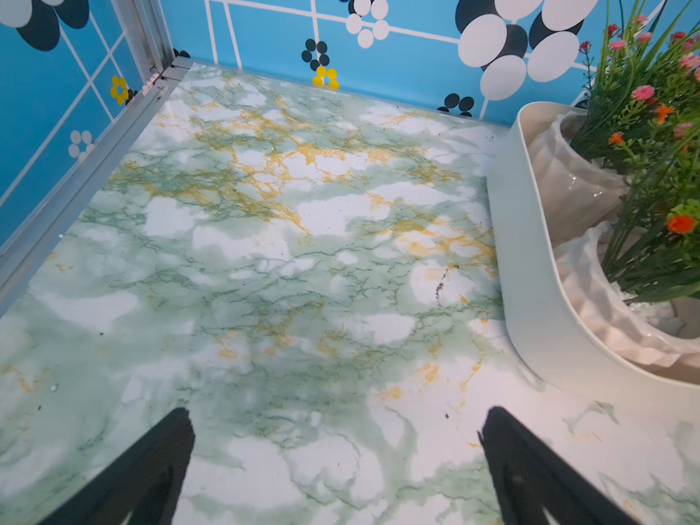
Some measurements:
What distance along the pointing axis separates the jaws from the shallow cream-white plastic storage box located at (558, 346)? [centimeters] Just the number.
9
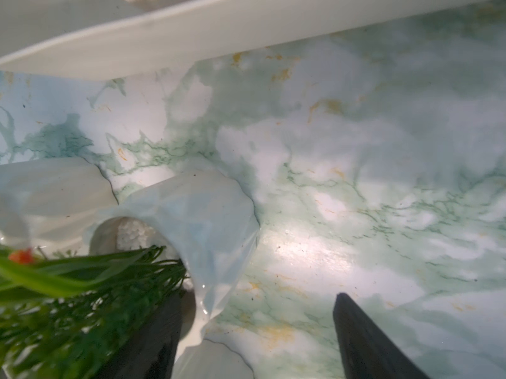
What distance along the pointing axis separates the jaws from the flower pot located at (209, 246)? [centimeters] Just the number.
3
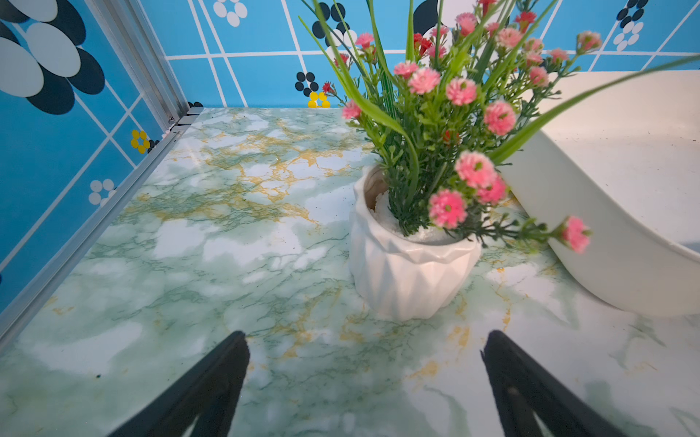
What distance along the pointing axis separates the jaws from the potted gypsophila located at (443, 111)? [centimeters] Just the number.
3
